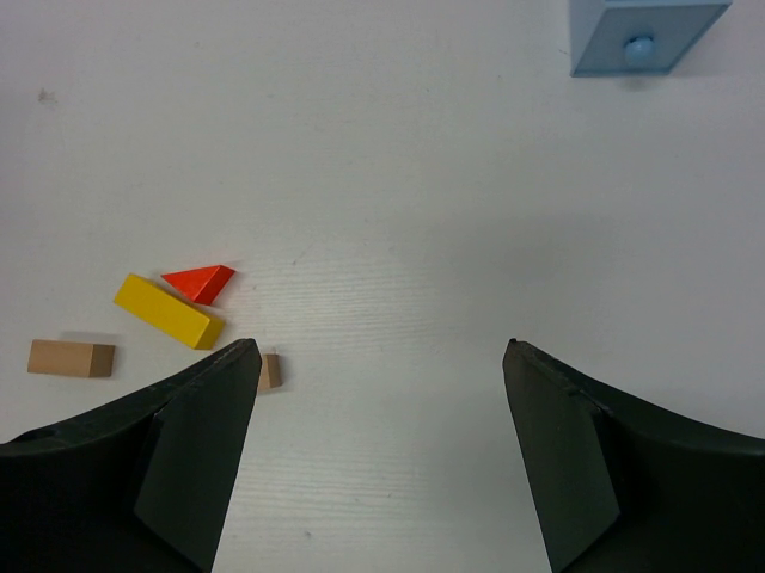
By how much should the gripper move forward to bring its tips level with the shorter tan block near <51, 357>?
3.9 inches
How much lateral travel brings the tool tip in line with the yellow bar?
5.1 inches left
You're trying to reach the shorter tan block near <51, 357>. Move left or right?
left
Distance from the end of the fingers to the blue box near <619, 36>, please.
11.6 inches
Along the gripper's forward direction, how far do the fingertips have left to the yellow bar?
4.4 inches
